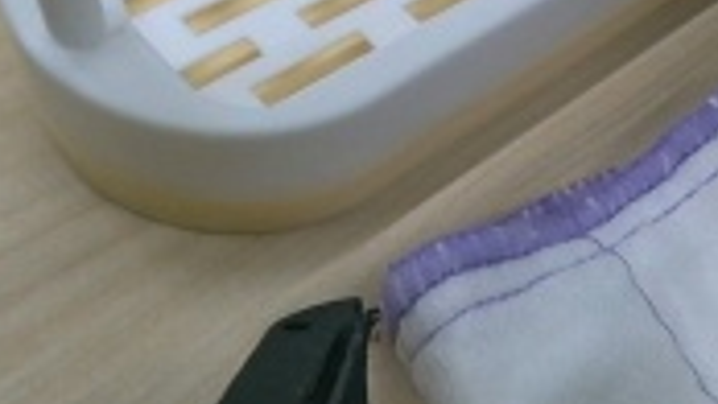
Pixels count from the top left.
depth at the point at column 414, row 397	13 cm
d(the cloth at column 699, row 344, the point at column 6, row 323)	10 cm
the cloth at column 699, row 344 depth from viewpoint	12 cm
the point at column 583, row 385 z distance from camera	12 cm
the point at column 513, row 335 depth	12 cm
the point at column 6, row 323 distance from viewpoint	13 cm
